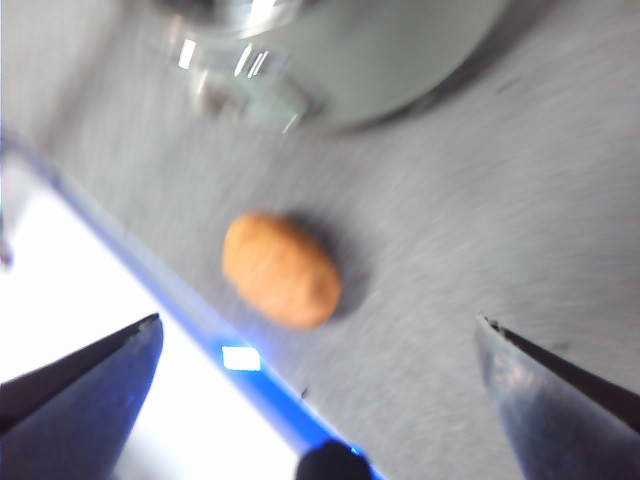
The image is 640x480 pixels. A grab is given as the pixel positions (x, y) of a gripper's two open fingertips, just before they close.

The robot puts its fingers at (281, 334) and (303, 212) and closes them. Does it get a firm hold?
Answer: Yes

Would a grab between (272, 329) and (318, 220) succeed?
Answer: Yes

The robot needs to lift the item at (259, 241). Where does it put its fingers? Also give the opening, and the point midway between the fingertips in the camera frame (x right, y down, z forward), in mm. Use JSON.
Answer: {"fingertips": [[256, 316], [323, 227]], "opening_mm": 79, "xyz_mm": [-27, 24, 315]}

